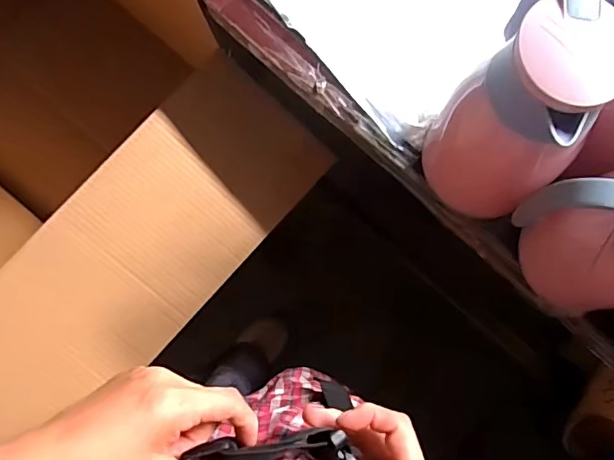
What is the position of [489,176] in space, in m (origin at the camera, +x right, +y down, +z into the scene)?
(0.188, -0.055, 0.516)

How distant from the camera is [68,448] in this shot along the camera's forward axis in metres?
0.273

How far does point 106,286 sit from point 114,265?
31mm

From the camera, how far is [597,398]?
99.1 centimetres

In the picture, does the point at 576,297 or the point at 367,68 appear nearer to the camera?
the point at 576,297

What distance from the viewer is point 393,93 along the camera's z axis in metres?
0.624

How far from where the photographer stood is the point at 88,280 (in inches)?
29.22

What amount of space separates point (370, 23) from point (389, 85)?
0.276ft

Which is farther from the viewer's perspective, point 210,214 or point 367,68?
point 210,214

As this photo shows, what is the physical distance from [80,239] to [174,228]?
0.122 m

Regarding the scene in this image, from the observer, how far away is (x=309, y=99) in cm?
64.7

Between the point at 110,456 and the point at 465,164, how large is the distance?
407 millimetres

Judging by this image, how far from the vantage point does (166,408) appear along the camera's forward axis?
28.5 cm

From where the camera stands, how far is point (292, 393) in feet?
1.652

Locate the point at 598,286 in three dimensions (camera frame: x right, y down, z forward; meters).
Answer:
(0.287, 0.056, 0.476)

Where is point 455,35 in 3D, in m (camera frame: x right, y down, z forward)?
(0.182, -0.236, 0.622)

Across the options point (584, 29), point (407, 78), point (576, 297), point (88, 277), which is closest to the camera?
point (584, 29)

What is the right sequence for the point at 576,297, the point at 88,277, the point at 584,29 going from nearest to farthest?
the point at 584,29 → the point at 576,297 → the point at 88,277

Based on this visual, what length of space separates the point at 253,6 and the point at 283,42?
0.181 feet

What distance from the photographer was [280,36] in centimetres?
63.0

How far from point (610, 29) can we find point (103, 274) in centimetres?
65.6

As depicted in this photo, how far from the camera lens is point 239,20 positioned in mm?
646

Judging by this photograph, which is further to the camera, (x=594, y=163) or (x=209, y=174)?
(x=209, y=174)
